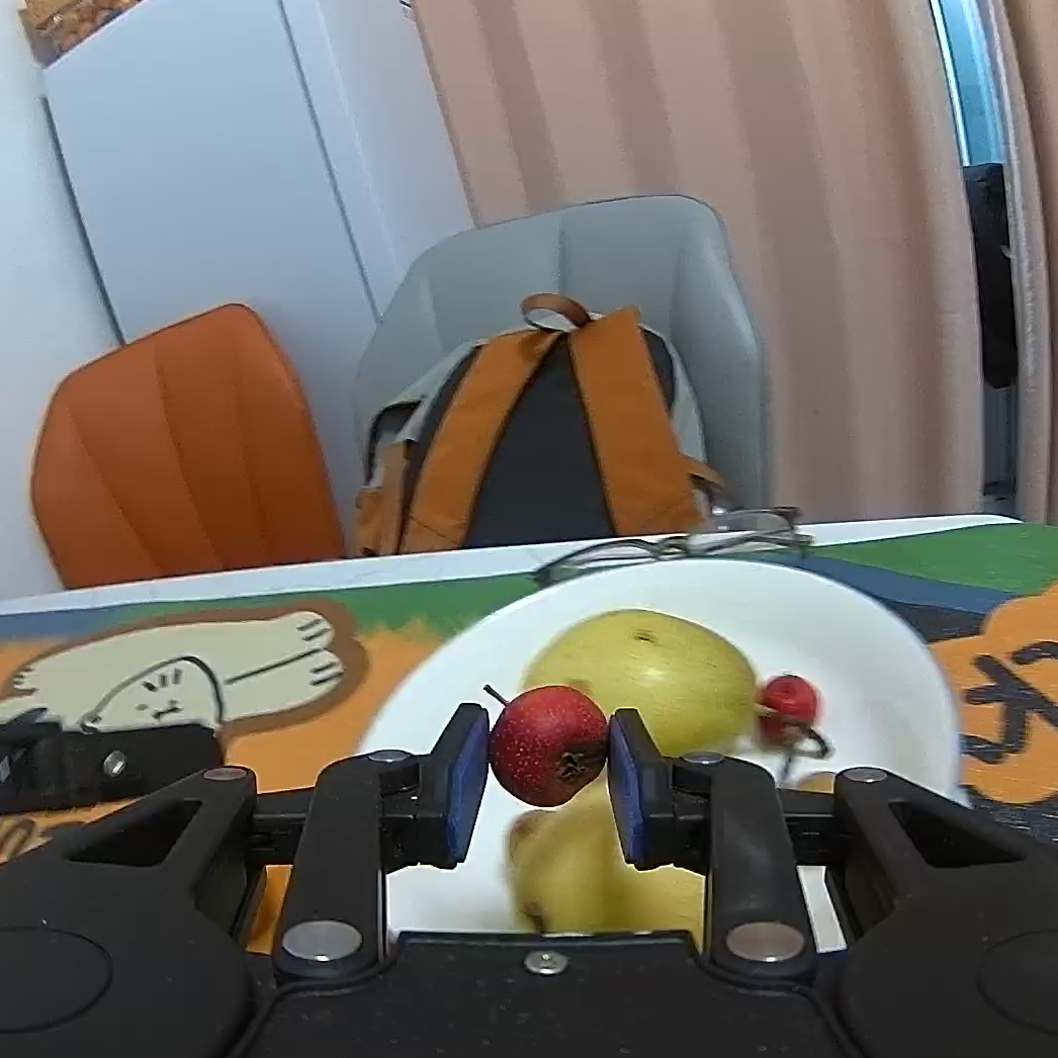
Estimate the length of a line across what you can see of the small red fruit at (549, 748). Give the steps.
Real span ≈ 2.2 cm
Opposite edges: (549, 686), (549, 807)
Apparent span = 807 − 686 = 121 px
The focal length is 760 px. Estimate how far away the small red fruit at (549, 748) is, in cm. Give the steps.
Distance = focal length × real span ÷ apparent span = 760 × 2.2 ÷ 121 = 13.8 cm
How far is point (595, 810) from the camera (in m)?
0.183
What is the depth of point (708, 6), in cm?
106.9
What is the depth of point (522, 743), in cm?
13.0
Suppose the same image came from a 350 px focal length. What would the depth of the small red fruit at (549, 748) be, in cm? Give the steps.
Distance = focal length × real span ÷ apparent span = 350 × 2.2 ÷ 121 = 6.4 cm
